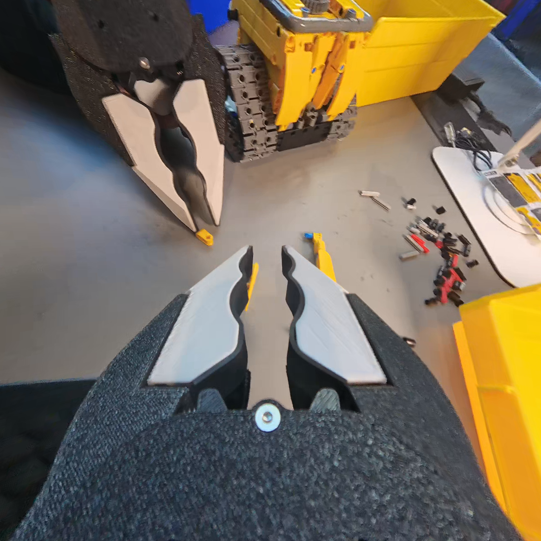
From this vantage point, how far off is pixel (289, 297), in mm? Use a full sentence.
Pixel (289, 297) is at a depth of 110 mm.
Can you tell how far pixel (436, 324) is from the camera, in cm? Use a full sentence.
The z-distance from the camera to pixel (436, 324) is 22 cm.
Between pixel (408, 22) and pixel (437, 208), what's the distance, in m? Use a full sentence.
A straight line from pixel (408, 22) to pixel (437, 208) would be 0.20 m long.
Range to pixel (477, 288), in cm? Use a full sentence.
The depth of pixel (477, 288) is 24 cm.
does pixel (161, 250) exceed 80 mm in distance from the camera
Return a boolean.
true
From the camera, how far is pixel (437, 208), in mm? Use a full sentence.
The distance between the lens and pixel (437, 208) is 286 mm.
